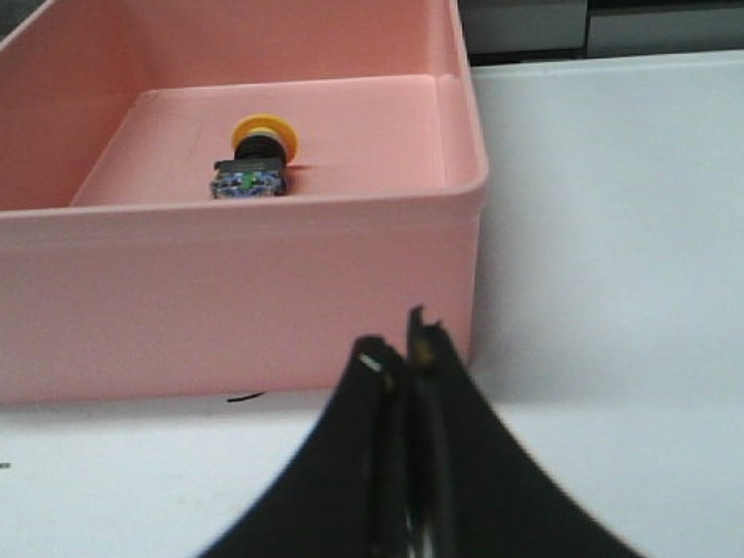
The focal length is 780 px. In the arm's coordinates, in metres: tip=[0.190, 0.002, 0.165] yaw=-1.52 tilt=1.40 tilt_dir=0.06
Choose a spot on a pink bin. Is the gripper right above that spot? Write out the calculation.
Pink bin: pixel (68, 262)
Going straight down, the gripper lands: below the picture
Offset right in the picture ≈ -0.126 m
Offset up in the picture ≈ 0.143 m
Picture right, in the arm's axes = (cos(yaw), sin(yaw)) = (cos(-1.52), sin(-1.52)) = (0.051, -0.999)
Picture up, in the arm's axes = (-sin(yaw), cos(yaw)) = (0.999, 0.051)
Move = offset right · picture right + offset up · picture up = -0.126 · (0.051, -0.999) + 0.143 · (0.999, 0.051) = (0.136, 0.133) m
New position = tip + move = (0.190, 0.002) + (0.136, 0.133) = (0.326, 0.135) m
Length of the move = √(0.136² + 0.133²) = 0.190 m
Lined up (within 0.02 m)? 0.190 ≥ 0.02, so no
